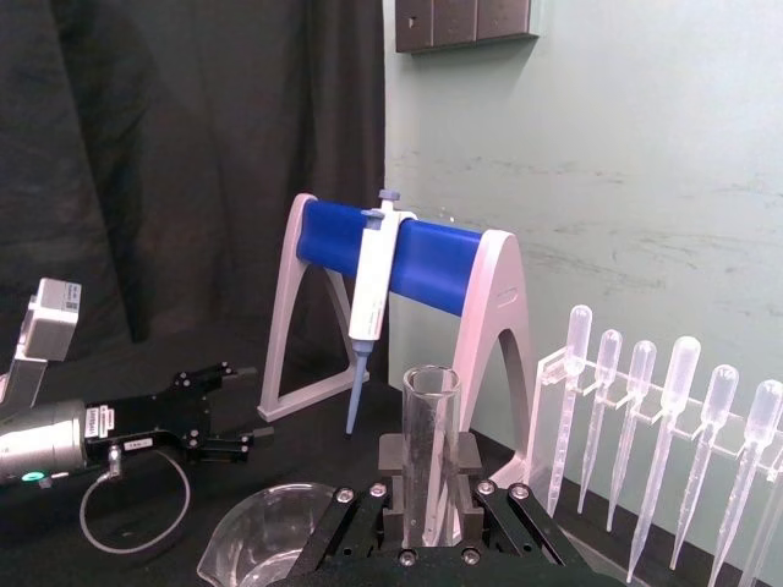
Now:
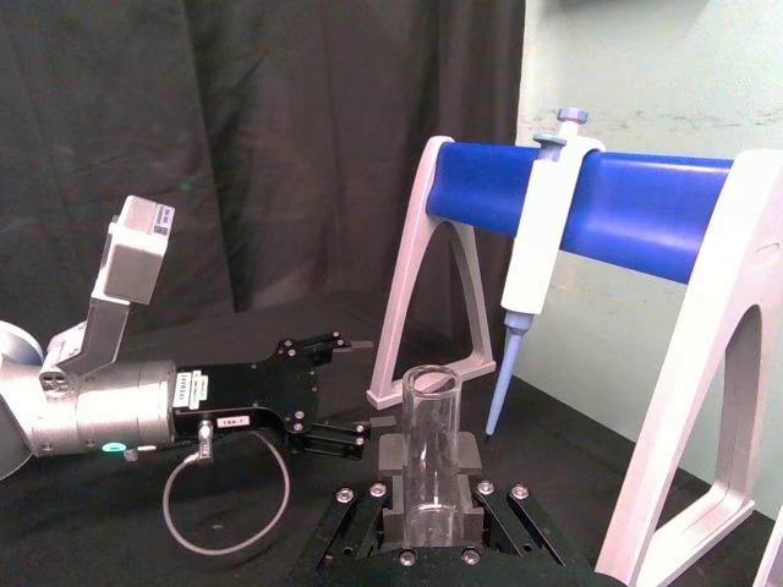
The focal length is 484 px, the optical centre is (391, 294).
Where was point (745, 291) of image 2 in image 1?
[495, 321]
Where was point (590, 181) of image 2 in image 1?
[405, 242]
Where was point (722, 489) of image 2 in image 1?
[519, 455]
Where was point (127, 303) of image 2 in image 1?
[45, 361]
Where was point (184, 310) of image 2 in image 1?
[79, 344]
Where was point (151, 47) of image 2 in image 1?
[33, 104]
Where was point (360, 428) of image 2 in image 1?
[245, 439]
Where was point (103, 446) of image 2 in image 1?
[23, 477]
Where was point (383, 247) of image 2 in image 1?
[272, 273]
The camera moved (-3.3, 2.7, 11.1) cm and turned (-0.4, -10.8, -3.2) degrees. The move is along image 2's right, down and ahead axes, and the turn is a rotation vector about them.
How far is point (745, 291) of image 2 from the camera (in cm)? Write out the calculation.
Same point in image 1: (495, 321)
Lens distortion: small
Without the rotation = (495, 321) rotated by (0.4, 10.8, 3.2) degrees = (594, 328)
Parallax in x = 594 - 745 = -151 px
Pixels from centre = 594 - 391 = 203 px
Depth = (focal length · move right - pixels from centre · move ahead) / parallax = (484 · (-3.3) - 203 · 11.1) / (-151) = (-1597.2 - 2253.3) / (-151) = -3850.5 / (-151) = 25.5 cm
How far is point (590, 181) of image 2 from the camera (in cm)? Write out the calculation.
Same point in image 1: (405, 242)
Lens distortion: small
Without the rotation = (405, 242) rotated by (0.4, 10.8, 3.2) degrees = (501, 241)
Parallax in x = 501 - 590 = -89 px
Pixels from centre = 501 - 391 = 110 px
Depth = (focal length · move right - pixels from centre · move ahead) / parallax = (484 · (-3.3) - 110 · 11.1) / (-89) = (-1597.2 - 1221) / (-89) = -2818.2 / (-89) = 31.7 cm
